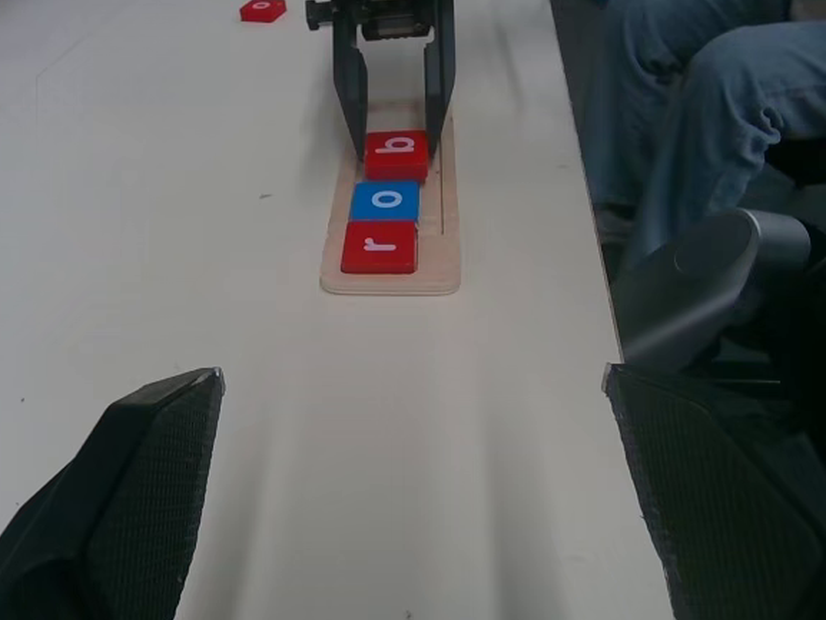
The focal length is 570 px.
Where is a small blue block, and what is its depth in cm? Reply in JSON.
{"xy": [375, 201], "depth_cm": 26.1}
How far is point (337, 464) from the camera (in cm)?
18.2
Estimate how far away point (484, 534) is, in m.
0.16
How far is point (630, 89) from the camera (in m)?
0.92
